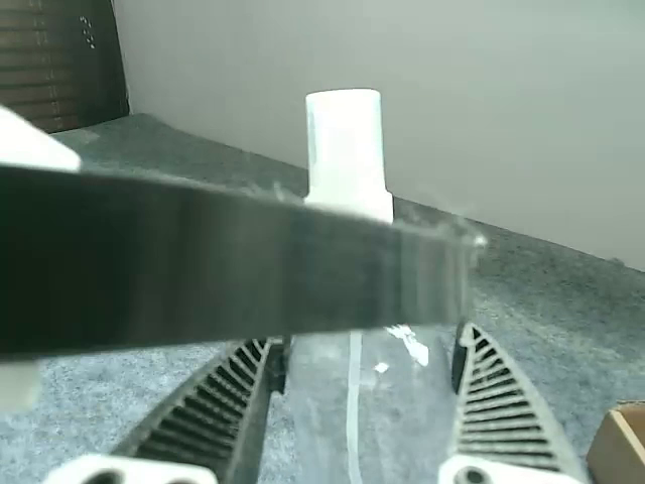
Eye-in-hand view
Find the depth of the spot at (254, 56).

55.3 cm

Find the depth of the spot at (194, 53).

60.4 cm

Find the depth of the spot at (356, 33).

47.3 cm

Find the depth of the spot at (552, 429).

8.4 cm

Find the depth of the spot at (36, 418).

24.6 cm

